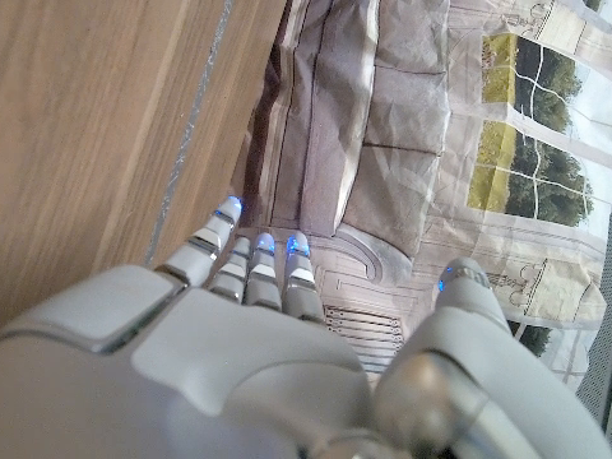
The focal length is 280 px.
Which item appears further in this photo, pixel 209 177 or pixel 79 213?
pixel 209 177

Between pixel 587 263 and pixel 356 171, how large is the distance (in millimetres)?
464

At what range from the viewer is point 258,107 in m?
0.578

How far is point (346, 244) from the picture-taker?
0.545 m

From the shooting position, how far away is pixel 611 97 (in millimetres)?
666

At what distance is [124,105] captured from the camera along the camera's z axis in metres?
0.186

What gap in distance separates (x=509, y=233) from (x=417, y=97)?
0.960ft

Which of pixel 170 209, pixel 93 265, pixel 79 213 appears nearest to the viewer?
pixel 79 213

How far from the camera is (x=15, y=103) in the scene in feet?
0.383

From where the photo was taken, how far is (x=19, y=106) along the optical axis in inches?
4.67

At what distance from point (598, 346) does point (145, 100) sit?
5.662 ft

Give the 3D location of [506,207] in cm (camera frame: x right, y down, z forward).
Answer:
(36.9, -3.7, 54.0)

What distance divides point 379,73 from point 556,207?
1.351 feet

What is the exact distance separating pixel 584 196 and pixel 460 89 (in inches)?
12.29

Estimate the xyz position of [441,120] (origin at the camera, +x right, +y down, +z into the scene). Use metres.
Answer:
(0.252, -0.187, 0.547)

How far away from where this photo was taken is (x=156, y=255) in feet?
1.008

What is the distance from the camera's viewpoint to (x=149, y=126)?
0.732ft

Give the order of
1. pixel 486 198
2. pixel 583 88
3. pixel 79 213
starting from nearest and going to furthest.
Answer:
1. pixel 79 213
2. pixel 486 198
3. pixel 583 88

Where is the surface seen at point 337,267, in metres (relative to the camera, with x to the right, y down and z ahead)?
(0.055, 0.064, 0.515)

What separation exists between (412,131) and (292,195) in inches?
10.02

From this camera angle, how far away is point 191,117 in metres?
0.297

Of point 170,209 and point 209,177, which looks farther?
point 209,177

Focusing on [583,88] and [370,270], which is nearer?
[370,270]
